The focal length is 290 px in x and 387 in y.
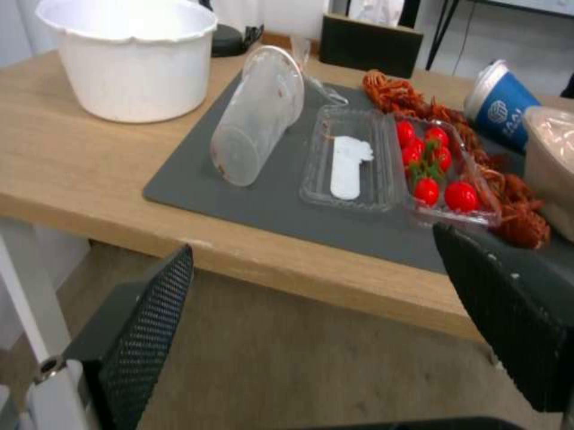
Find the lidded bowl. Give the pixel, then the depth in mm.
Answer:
(552, 167), 311 mm

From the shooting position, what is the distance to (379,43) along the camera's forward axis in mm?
667

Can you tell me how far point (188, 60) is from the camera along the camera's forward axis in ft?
1.266

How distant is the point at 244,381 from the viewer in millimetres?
980

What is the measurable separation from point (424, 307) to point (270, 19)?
682mm

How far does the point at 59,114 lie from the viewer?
39.4 centimetres

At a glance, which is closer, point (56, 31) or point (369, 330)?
point (56, 31)

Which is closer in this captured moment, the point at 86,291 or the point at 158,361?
the point at 158,361

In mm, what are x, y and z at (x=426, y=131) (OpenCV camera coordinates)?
(211, -99, 437)

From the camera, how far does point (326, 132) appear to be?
1.421 ft

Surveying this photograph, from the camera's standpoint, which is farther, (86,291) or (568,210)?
(86,291)

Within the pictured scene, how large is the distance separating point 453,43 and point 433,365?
235.1cm

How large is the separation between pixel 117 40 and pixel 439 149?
1.310 feet

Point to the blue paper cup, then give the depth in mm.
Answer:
[501,106], 475 mm

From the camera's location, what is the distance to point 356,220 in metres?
0.309

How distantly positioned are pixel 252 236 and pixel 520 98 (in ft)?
1.578

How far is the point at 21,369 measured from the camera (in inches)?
41.44

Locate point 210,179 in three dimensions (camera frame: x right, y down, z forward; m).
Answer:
(-0.085, -0.033, 0.330)

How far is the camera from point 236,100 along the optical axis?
1.053 feet
